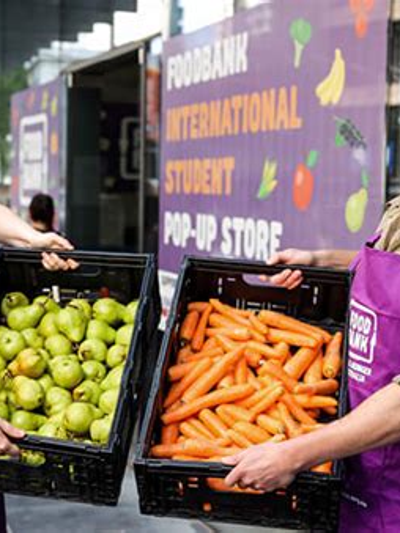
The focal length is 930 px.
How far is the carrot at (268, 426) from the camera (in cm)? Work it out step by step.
Edges: (256, 417), (284, 433)
Real span ≈ 7.3 cm
Span in pixels = √((284 - 256)² + (433 - 417)²) = 32 px
Distance from the camera = focal length × real span / span in pixels = 930 × 7.3 / 32 = 212.2 cm
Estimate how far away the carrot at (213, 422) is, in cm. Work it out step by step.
Edges: (201, 411), (225, 435)
Real span ≈ 8.3 cm
Span in pixels = √((225 - 201)² + (435 - 411)²) = 34 px
Distance from the camera = focal length × real span / span in pixels = 930 × 8.3 / 34 = 227.0 cm
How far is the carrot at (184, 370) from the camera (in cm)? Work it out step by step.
Edges: (167, 370), (200, 361)
Real span ≈ 8.6 cm
Span in pixels = √((200 - 167)² + (370 - 361)²) = 34 px
Distance from the camera = focal length × real span / span in pixels = 930 × 8.6 / 34 = 235.2 cm
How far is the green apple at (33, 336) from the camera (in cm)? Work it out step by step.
Edges: (23, 338), (44, 338)
Real span ≈ 5.4 cm
Span in pixels = 44 - 23 = 21 px
Distance from the camera = focal length × real span / span in pixels = 930 × 5.4 / 21 = 239.1 cm
